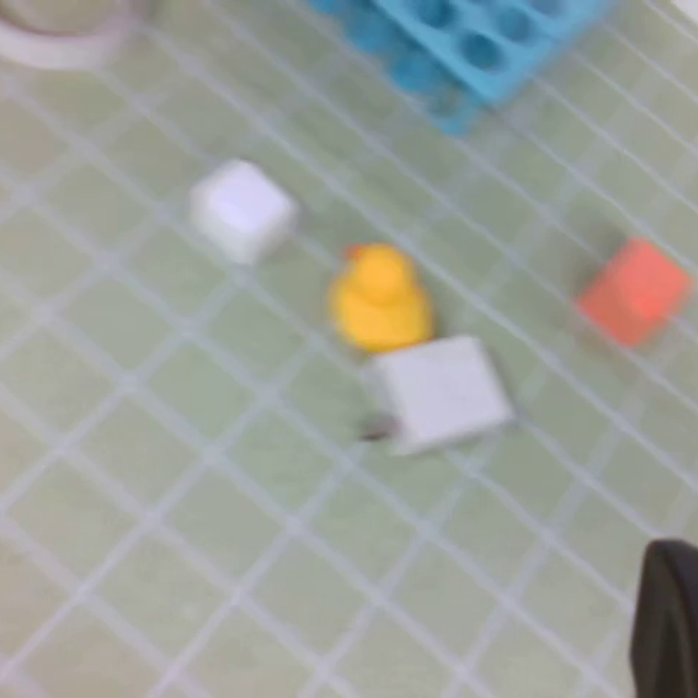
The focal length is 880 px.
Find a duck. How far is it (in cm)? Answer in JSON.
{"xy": [377, 298], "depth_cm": 42.2}
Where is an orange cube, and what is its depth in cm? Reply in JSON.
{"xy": [636, 294], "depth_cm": 46.2}
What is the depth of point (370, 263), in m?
0.417
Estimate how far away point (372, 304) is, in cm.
42.5
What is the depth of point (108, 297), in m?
0.418
